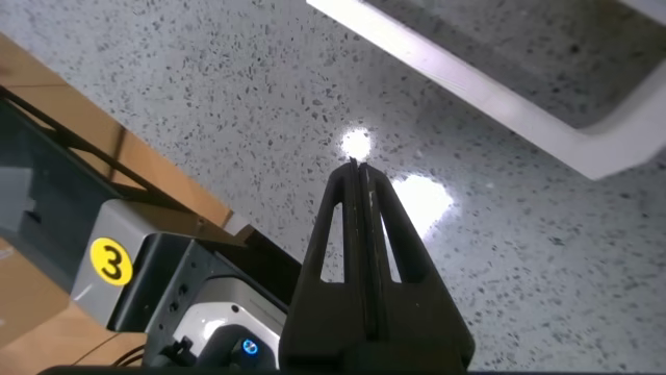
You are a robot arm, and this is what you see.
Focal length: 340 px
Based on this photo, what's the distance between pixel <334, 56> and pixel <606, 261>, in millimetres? 167
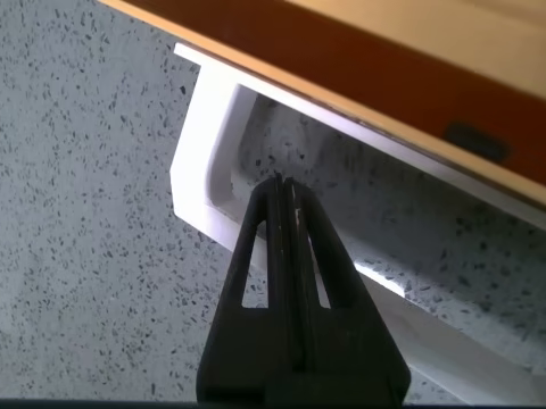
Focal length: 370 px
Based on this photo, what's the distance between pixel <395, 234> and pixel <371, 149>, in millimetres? 33
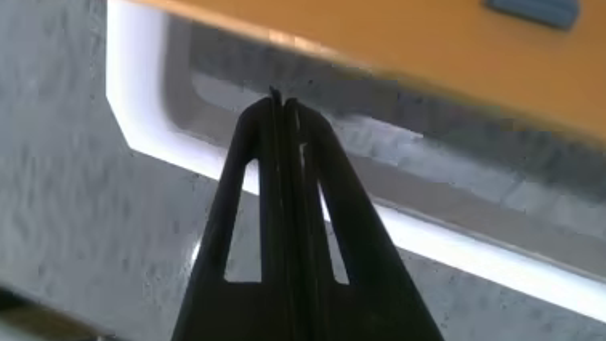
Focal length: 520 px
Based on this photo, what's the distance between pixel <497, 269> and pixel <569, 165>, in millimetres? 33
